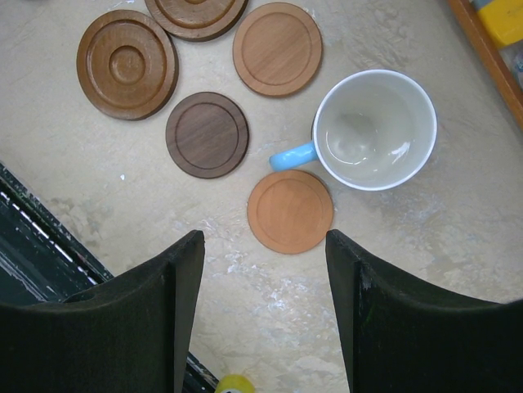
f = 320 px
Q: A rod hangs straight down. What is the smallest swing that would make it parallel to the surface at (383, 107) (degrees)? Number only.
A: 8
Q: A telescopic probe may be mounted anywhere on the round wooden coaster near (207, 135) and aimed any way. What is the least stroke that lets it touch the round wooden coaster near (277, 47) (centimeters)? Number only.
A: 2.3
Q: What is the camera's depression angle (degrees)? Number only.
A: 80
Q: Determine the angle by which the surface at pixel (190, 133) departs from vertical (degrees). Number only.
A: 89
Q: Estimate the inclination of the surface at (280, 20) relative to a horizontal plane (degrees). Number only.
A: 0
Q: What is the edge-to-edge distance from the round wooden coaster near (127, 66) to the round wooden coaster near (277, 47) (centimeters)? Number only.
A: 5.7
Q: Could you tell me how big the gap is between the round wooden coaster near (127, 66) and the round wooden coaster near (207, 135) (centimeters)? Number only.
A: 1.0
